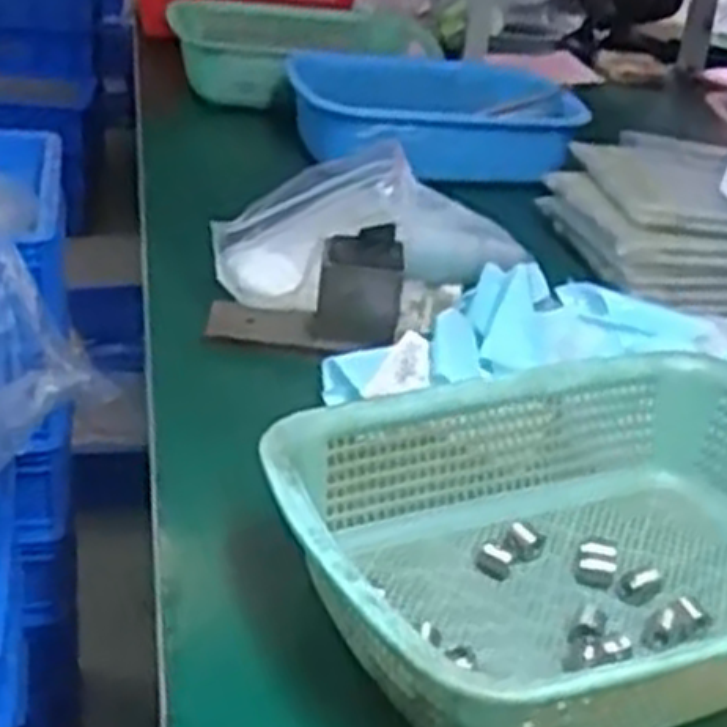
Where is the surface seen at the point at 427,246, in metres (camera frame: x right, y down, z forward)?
(0.045, -0.082, 0.855)

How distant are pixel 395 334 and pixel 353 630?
0.294 meters

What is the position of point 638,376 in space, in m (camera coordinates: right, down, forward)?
(0.153, 0.008, 0.669)

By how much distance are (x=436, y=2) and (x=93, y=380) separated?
93.7 cm

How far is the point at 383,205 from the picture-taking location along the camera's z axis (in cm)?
85.7

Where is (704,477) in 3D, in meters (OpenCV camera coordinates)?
(0.194, 0.065, 0.680)

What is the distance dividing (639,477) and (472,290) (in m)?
0.259

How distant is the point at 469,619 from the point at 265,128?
2.720 feet

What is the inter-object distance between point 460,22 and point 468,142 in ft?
1.290

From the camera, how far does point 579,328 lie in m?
0.885

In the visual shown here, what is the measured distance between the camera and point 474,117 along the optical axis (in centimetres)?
120.0

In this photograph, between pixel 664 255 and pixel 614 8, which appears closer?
pixel 664 255

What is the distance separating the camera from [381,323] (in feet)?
2.633

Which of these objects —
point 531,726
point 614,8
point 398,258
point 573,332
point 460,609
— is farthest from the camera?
point 614,8

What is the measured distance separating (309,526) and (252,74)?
0.869 metres

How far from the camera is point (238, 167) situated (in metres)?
1.293

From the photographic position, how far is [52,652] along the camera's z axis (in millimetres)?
1247

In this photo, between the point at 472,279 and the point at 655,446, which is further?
the point at 472,279

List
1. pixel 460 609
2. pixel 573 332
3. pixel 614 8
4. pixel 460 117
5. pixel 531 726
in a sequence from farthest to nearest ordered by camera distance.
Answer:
pixel 614 8
pixel 460 117
pixel 573 332
pixel 460 609
pixel 531 726

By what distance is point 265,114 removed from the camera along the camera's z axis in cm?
130.5

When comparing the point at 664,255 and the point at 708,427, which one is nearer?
the point at 708,427

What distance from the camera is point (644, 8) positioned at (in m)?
1.646

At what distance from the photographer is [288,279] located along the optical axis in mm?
881
